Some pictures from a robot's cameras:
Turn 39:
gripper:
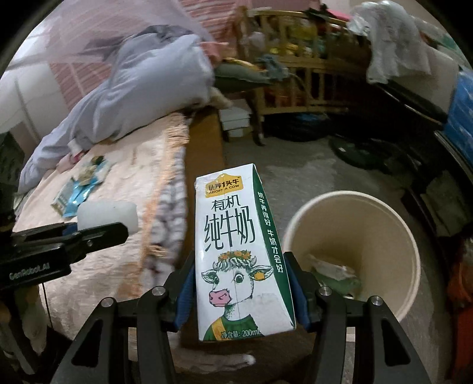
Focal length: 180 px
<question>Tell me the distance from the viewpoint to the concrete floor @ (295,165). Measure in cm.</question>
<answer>89.7cm.</answer>
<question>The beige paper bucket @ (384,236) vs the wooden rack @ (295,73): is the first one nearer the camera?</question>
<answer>Yes.</answer>
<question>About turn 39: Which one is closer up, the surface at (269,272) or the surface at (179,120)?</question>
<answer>The surface at (269,272).</answer>
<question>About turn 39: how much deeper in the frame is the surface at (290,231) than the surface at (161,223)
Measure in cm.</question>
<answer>8.1cm.</answer>
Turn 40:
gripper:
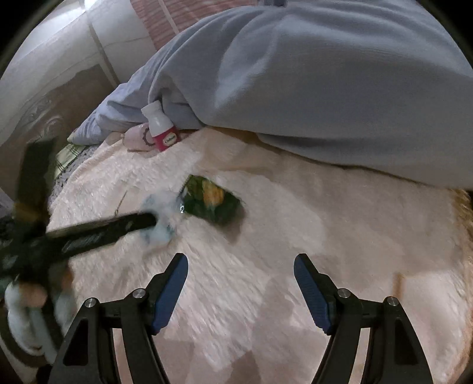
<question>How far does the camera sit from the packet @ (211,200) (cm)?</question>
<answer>17.2cm.</answer>
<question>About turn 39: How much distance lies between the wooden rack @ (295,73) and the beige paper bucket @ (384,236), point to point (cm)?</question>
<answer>86.8cm.</answer>
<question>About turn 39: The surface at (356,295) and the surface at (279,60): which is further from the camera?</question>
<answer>The surface at (279,60).</answer>
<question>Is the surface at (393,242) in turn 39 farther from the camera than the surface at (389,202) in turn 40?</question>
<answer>Yes.</answer>
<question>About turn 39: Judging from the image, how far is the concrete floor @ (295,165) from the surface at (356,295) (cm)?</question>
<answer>70.4cm.</answer>
